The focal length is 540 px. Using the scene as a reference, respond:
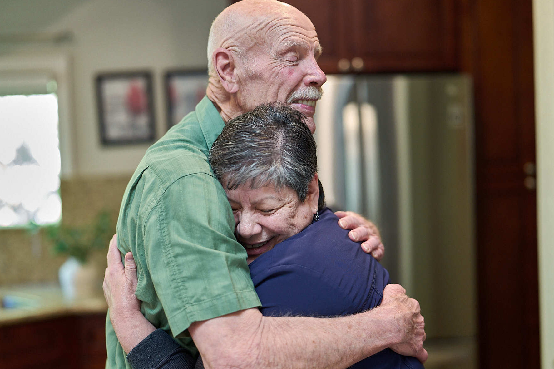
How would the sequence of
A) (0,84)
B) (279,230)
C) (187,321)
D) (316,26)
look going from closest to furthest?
(187,321)
(279,230)
(316,26)
(0,84)

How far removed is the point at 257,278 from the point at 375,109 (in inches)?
67.5

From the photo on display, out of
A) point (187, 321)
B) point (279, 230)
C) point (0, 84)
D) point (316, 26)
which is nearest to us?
point (187, 321)

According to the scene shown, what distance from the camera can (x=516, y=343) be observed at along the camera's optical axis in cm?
259

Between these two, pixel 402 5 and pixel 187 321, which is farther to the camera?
pixel 402 5

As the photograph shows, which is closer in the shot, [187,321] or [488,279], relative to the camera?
[187,321]

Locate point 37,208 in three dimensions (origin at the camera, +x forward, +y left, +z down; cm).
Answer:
(326, 145, 14)

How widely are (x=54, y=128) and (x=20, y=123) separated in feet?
0.68

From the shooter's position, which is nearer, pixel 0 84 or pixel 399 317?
pixel 399 317

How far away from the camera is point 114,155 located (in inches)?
129

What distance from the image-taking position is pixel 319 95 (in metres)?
1.10

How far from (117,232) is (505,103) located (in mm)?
2225

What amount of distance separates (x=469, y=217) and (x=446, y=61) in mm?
772

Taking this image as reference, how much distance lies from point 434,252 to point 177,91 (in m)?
1.79

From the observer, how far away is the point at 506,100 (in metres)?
2.62

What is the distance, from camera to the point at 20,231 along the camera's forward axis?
3.21m

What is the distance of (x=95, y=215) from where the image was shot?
129 inches

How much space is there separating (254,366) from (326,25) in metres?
2.14

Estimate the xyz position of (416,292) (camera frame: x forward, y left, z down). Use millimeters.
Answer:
(2450, -641, 495)

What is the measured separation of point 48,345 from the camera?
8.57ft

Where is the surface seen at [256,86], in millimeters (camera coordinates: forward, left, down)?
(1043, 40, -190)

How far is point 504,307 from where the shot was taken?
2614 millimetres

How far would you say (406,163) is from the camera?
2439 mm
